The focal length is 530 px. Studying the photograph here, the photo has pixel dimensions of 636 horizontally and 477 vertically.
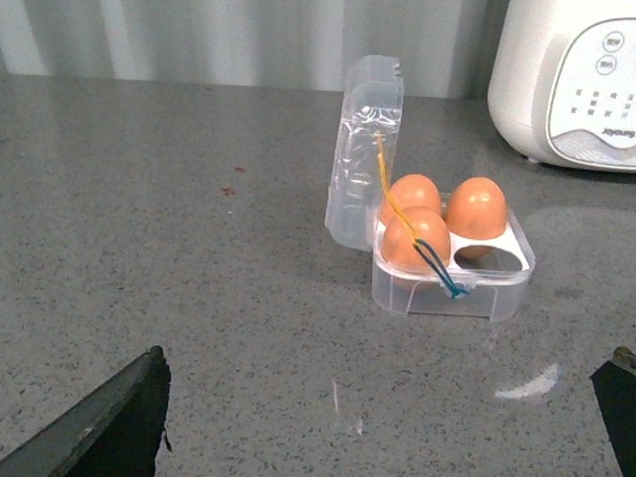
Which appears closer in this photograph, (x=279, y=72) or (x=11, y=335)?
(x=11, y=335)

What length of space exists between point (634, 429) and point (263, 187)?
408 millimetres

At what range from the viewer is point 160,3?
2.350 ft

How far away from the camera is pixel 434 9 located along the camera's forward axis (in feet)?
2.288

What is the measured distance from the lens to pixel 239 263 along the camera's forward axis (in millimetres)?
367

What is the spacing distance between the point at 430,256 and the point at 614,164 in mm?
296

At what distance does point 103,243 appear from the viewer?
0.386m

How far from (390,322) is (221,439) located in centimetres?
12.4

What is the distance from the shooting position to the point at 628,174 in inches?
20.76

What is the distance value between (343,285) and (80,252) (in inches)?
7.39

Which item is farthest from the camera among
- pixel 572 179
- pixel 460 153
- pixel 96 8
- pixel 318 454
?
pixel 96 8

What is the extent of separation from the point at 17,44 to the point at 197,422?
722 mm

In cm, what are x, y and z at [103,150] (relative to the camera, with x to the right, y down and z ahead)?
(-21.7, -8.9, 54.0)

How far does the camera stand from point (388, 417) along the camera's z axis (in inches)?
9.99

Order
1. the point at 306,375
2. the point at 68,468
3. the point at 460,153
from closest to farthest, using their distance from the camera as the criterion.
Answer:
the point at 68,468, the point at 306,375, the point at 460,153

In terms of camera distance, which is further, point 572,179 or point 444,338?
point 572,179

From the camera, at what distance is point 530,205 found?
0.461 meters

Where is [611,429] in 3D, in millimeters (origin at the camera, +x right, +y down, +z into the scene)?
(54, 35, 94)

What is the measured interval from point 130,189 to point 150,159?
68 mm

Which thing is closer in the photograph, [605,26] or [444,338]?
[444,338]

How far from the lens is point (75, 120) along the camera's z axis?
0.617 metres

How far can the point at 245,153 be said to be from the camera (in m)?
0.545

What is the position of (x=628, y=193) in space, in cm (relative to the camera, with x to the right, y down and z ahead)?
(29.6, -4.3, 48.9)
